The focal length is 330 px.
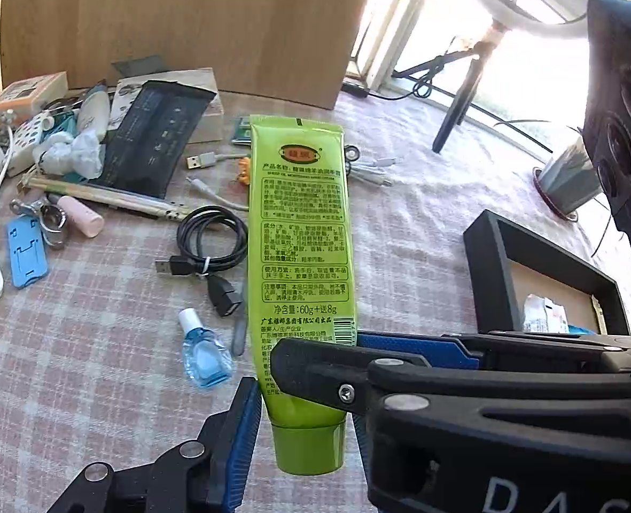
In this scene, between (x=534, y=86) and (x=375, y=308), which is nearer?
(x=375, y=308)

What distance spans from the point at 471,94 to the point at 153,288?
429mm

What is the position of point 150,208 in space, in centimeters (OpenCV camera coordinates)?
(-13.8, -4.4, 25.2)

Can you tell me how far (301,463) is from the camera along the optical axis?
0.321ft

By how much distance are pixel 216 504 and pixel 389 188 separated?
326 millimetres

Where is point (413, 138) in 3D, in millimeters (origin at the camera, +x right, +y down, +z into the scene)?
(124, -153, 389)

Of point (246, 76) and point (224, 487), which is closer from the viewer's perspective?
point (224, 487)

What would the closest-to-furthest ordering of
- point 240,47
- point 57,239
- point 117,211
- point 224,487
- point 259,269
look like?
point 224,487 < point 259,269 < point 57,239 < point 117,211 < point 240,47

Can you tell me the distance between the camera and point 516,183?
0.417 metres

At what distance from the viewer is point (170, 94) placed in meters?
0.272

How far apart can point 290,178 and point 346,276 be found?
1.74 inches

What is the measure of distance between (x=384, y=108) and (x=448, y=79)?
195mm

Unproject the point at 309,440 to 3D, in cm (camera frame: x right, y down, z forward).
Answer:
(-0.2, 6.2, 10.0)

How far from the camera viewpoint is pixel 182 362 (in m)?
0.196

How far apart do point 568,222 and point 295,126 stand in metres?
0.537

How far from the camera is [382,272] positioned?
10.92 inches

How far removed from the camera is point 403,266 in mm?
286

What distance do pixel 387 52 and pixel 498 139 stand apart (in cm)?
23.9

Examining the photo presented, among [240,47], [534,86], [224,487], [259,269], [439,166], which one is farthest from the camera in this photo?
[534,86]

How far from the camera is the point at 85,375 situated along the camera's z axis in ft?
0.563

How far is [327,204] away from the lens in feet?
0.409

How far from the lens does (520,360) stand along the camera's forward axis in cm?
8.2

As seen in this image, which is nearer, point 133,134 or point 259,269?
point 259,269
